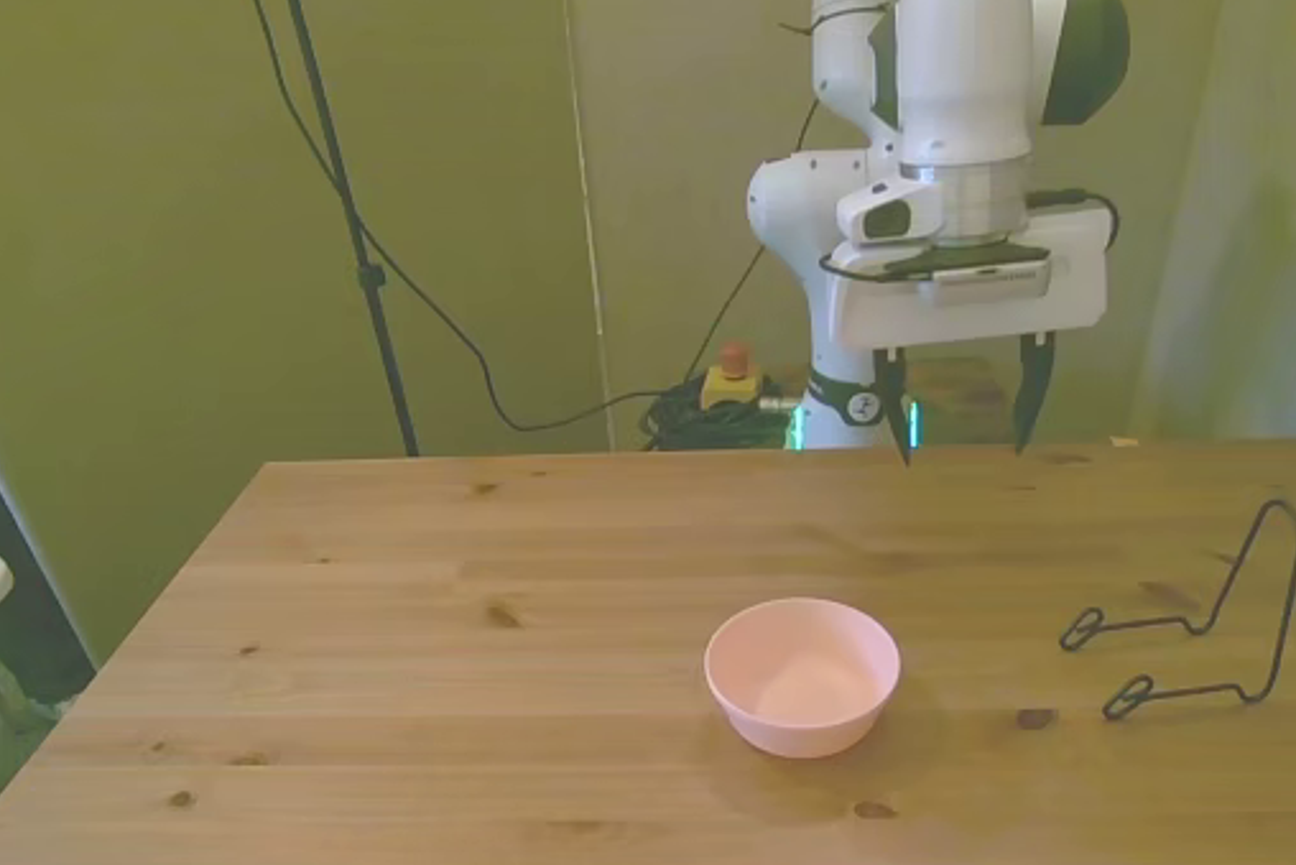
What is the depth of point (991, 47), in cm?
61.1
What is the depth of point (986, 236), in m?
0.662
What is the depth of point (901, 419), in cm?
75.6
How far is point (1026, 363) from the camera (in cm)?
73.6
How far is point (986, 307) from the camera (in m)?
0.710
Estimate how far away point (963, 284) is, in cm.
70.5
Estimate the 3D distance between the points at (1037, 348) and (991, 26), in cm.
22.2
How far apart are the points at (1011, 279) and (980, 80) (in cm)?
13.9
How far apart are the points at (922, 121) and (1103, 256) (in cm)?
16.0
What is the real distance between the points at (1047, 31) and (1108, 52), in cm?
4.4
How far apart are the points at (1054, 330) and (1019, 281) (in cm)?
5.0
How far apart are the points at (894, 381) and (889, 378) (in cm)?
0.4
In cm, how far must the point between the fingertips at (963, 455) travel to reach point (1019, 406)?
5.5
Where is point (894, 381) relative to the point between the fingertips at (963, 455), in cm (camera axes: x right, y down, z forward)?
-6.0, -5.2, -3.9
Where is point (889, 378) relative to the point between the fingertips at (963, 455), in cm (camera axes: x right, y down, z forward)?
-6.4, -5.3, -4.0
